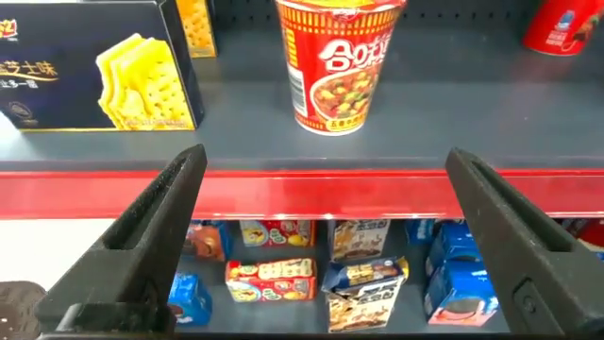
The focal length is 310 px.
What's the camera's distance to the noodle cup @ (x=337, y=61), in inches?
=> About 8.5 in from the camera.
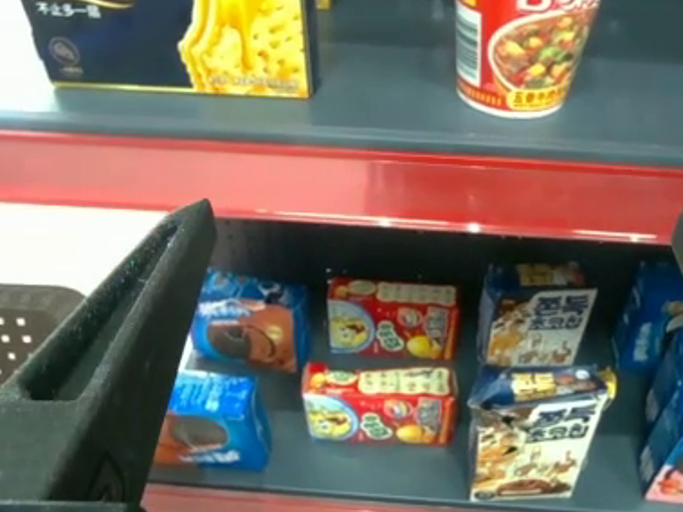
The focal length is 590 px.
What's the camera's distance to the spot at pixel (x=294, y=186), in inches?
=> About 13.0 in from the camera.
